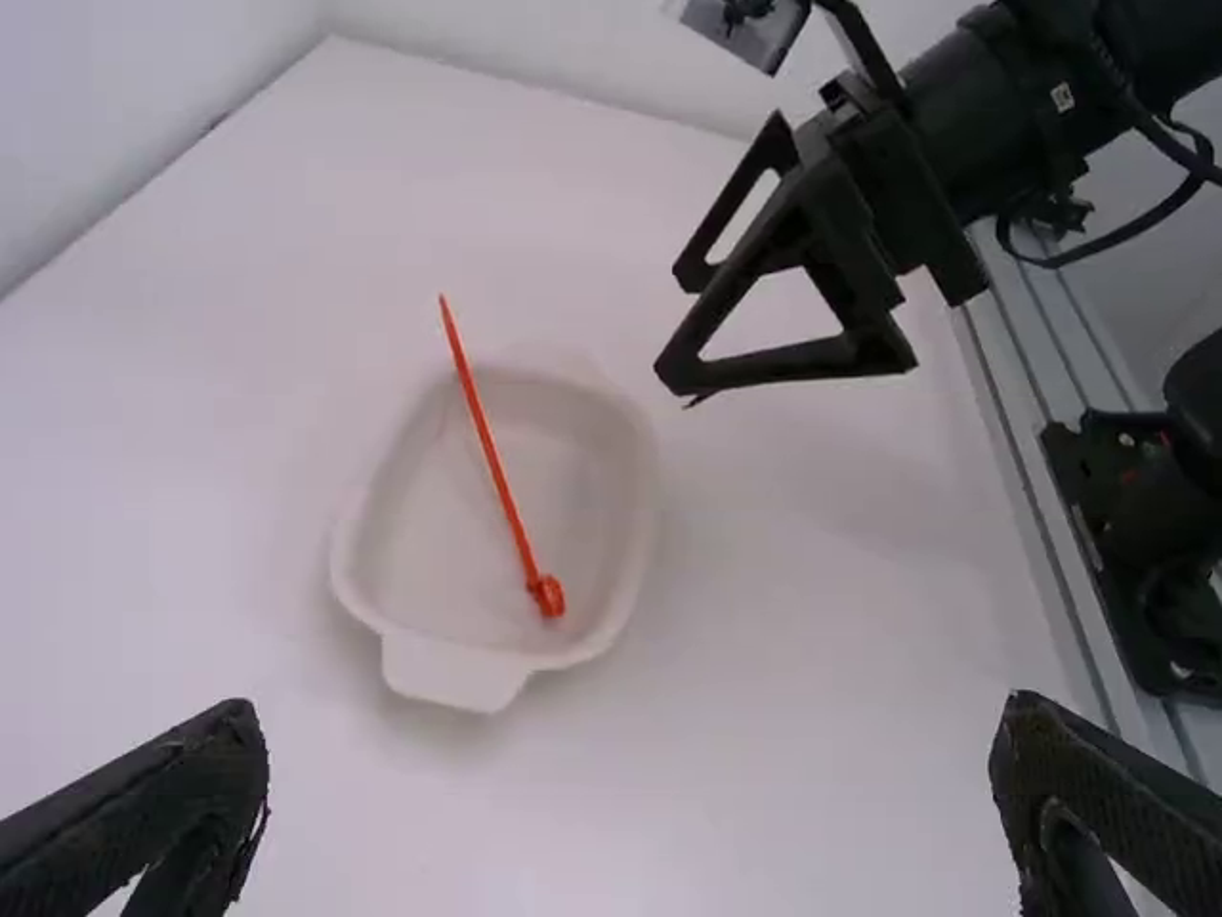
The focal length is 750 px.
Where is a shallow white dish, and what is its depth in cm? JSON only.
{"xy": [426, 568], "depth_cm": 38.2}
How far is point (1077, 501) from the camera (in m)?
0.47
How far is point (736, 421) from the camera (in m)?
0.51
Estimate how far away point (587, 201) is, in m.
0.68
